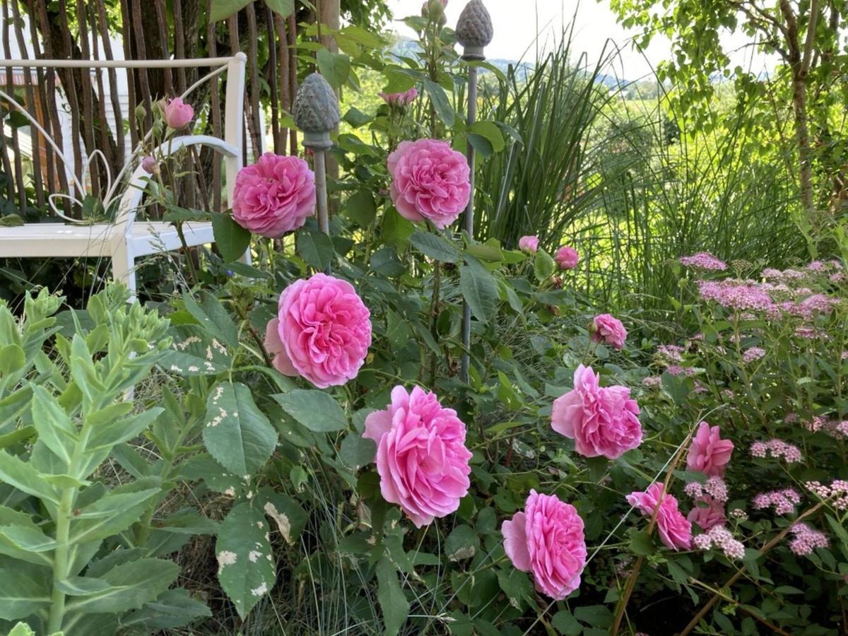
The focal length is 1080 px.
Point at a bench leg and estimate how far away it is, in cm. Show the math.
Pixel: (124, 268)
Edge pixels: (119, 243), (132, 301)
Span in pixels = sqrt((132 - 119)^2 + (301 - 243)^2) = 59 px
Physical span ≈ 13.9 cm
Depth = focal length * physical span / span in pixels = 1080 * 13.9 / 59 = 254.4 cm
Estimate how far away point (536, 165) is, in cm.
332.9
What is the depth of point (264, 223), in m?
1.577
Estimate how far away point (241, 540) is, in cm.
129.5
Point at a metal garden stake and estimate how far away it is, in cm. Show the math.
Pixel: (317, 131)
Edge pixels: (314, 73), (324, 232)
Span in pixels = sqrt((324 - 314)^2 + (232 - 73)^2) = 159 px
Physical span ≈ 23.1 cm
Depth = focal length * physical span / span in pixels = 1080 * 23.1 / 159 = 156.9 cm
